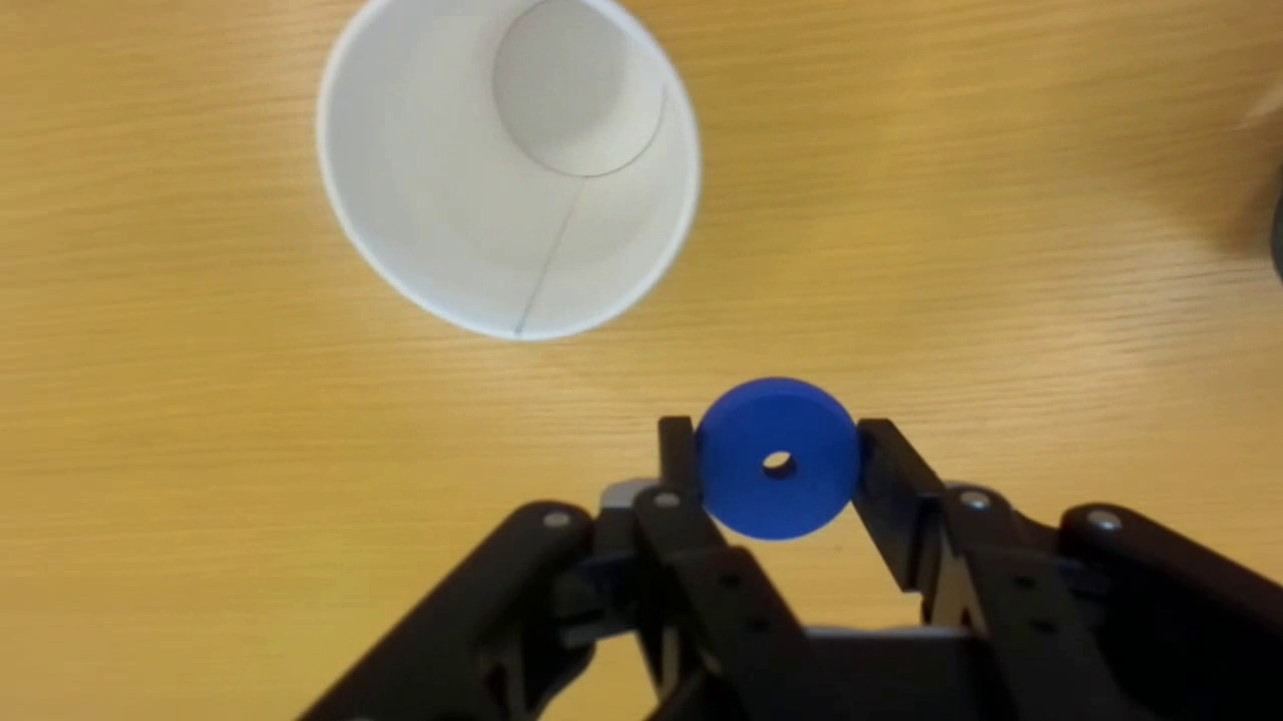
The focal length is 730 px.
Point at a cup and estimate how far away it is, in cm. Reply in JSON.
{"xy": [509, 133], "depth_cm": 27.0}
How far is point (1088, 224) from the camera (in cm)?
27.2
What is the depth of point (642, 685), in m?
0.438
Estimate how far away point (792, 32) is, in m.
0.249
